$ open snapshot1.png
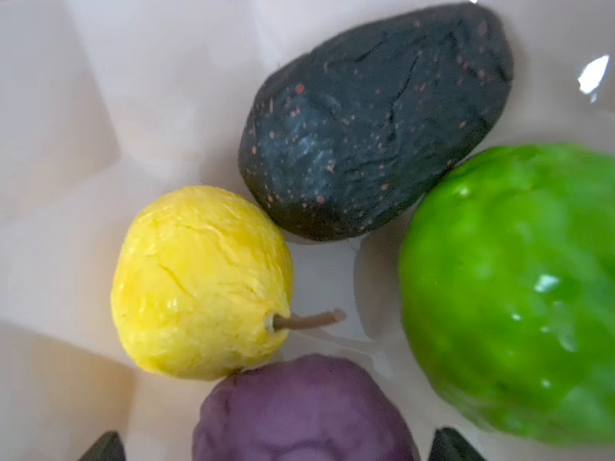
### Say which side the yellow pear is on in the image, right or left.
left

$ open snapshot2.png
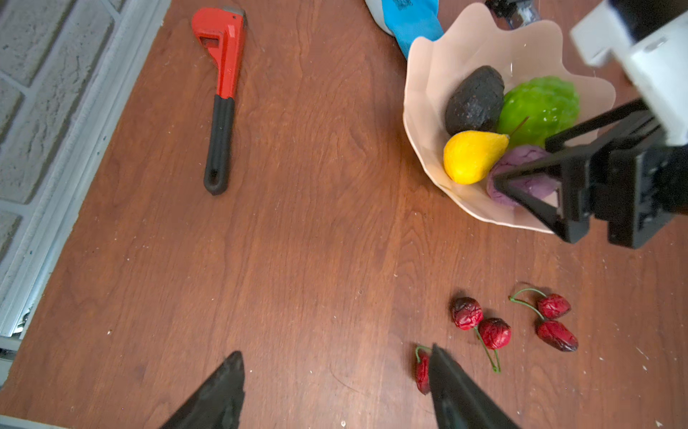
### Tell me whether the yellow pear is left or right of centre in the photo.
right

